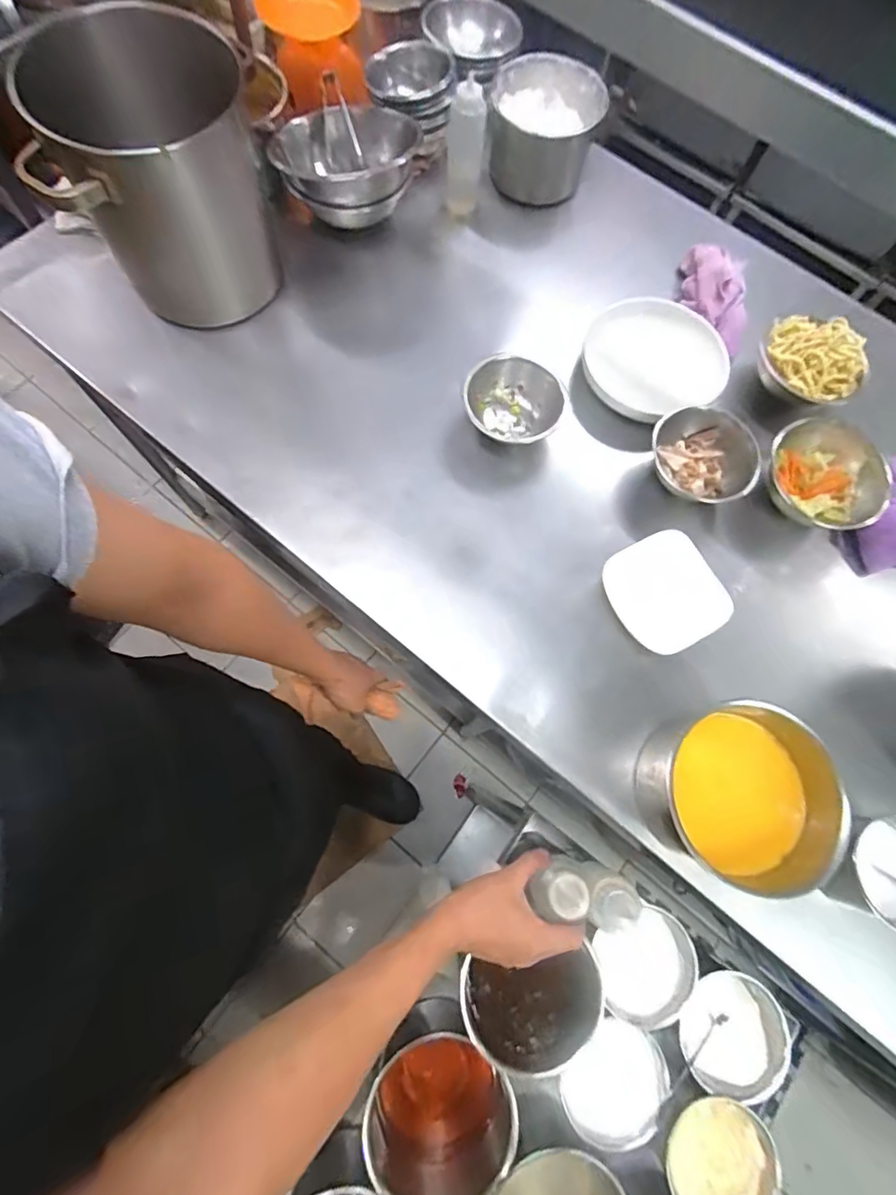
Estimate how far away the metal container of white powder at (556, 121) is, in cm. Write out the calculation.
Opposite edges: (549, 52), (549, 208)
Actual span ≈ 27.5 cm
Apparent span = 208 − 52 = 156 px
Focal length ≈ 520 px
Depth = focal length × actual span / apparent span = 520 × 27.5 / 156 = 91.7 cm
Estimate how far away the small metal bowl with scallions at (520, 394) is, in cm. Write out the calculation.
Opposite edges: (462, 398), (566, 398)
Actual span ≈ 15.8 cm
Apparent span = 566 − 462 = 104 px
Depth = focal length × actual span / apparent span = 520 × 15.8 / 104 = 79.0 cm
